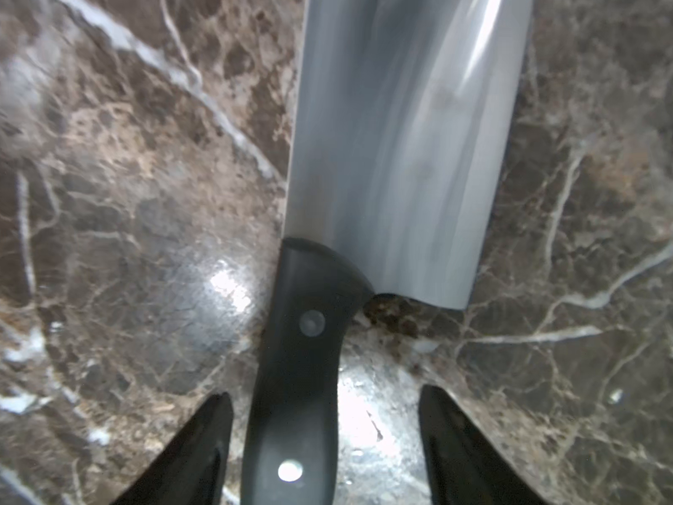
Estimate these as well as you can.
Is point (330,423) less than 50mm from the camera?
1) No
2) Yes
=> 1) No
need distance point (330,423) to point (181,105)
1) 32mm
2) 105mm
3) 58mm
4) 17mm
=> 2) 105mm
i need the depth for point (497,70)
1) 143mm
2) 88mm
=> 2) 88mm
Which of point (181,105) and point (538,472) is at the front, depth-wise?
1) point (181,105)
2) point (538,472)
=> 1) point (181,105)
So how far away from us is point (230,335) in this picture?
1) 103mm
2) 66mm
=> 1) 103mm
